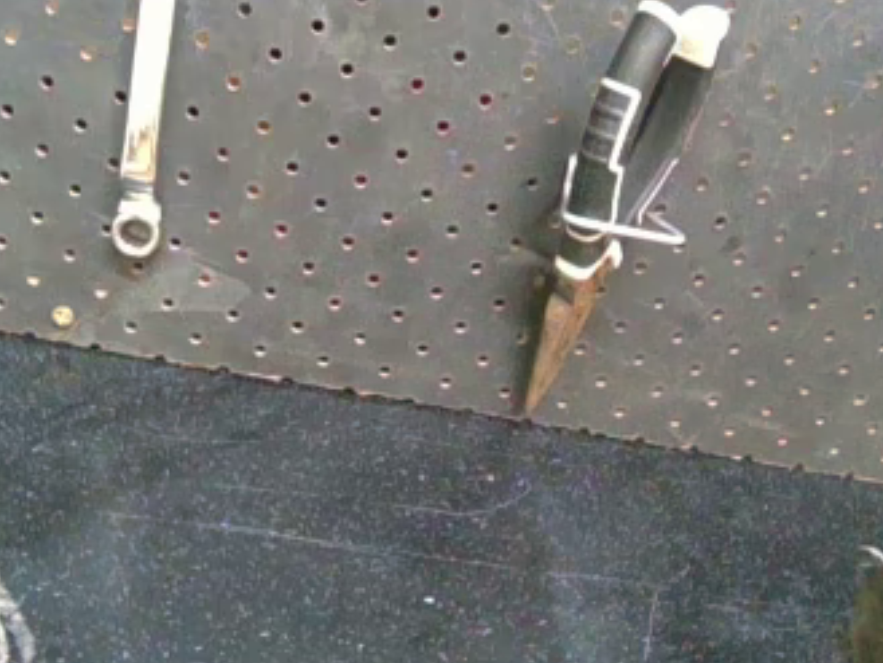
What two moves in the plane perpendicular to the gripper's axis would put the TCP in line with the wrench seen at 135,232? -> left 0.119 m, down 0.055 m
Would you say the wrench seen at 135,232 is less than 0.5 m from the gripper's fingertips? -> yes
